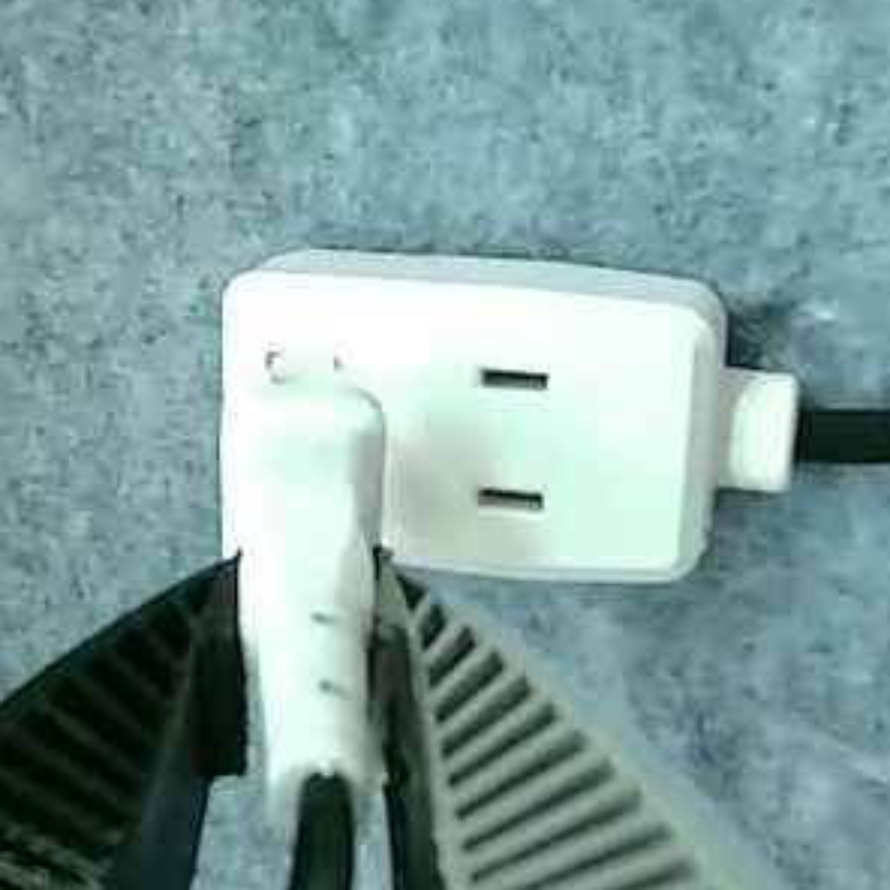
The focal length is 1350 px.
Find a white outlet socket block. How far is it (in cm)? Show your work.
Pixel: (569, 413)
Edge pixels: (495, 572), (517, 263)
Apparent size = √((517 - 495)² + (572 - 263)²) = 310 px
Actual size ≈ 3.1 cm
Depth = focal length · actual size / apparent size = 1350 · 3.1 / 310 = 13.5 cm
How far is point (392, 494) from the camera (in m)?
0.136
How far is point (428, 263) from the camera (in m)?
0.140
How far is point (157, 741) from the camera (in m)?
0.108
